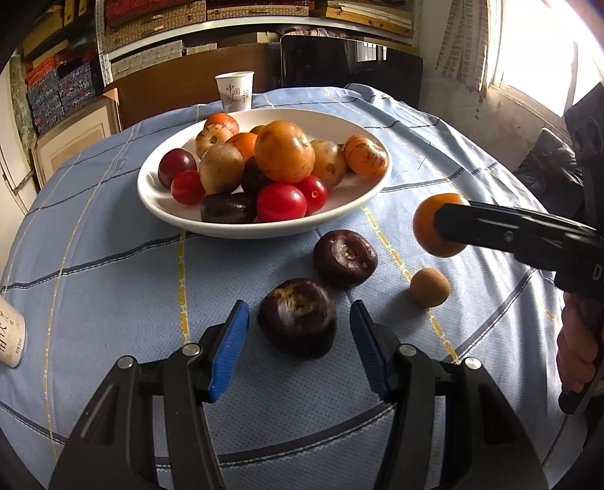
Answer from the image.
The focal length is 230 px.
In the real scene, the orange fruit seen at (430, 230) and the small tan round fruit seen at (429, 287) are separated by 4.2 cm, point to point.
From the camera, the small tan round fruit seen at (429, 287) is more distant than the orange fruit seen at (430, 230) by 2.1 cm.
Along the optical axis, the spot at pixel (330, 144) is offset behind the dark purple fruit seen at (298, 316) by 6.0 cm.
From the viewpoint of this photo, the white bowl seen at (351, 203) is 14.8 cm away.
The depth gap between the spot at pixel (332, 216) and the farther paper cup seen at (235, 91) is 19.0 cm.
